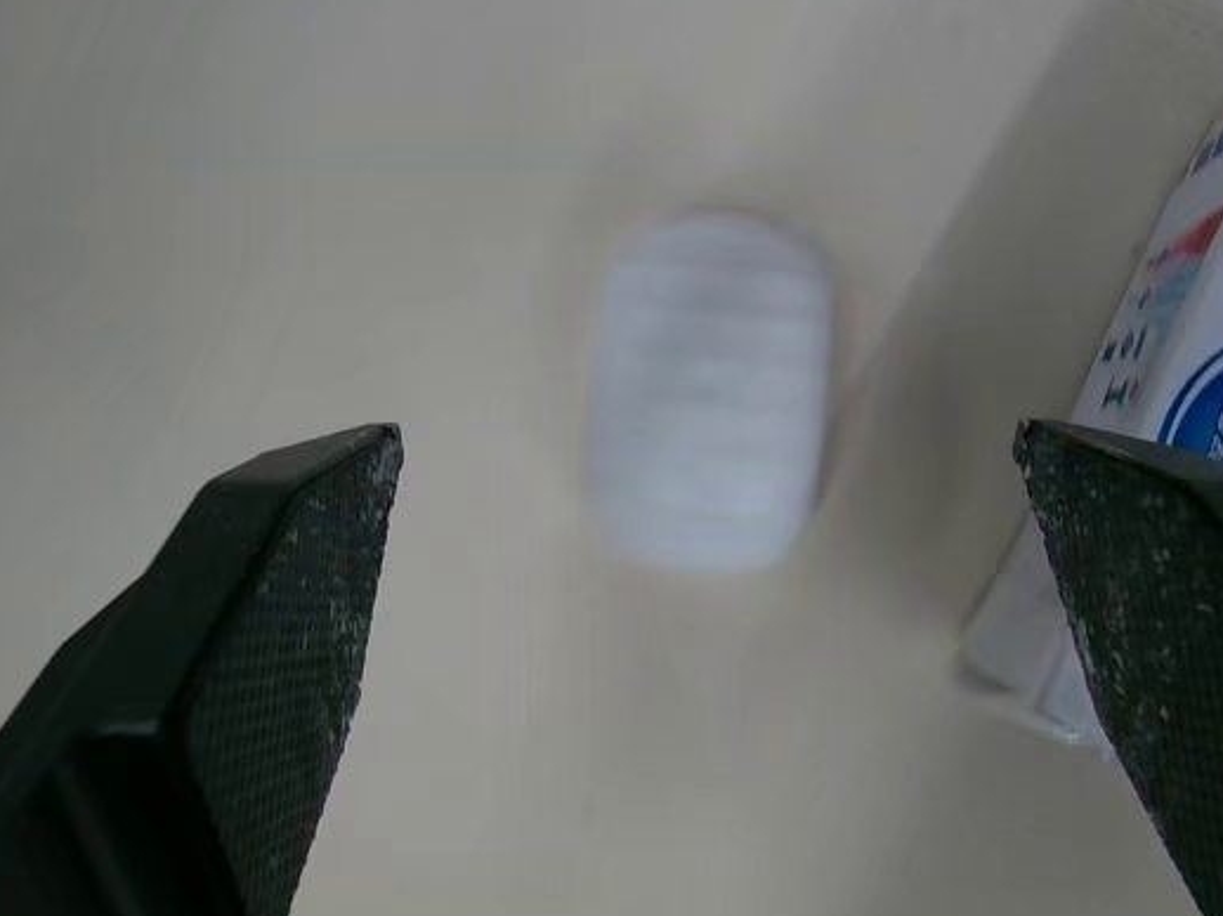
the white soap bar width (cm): 4
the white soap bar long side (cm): 6
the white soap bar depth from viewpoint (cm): 15
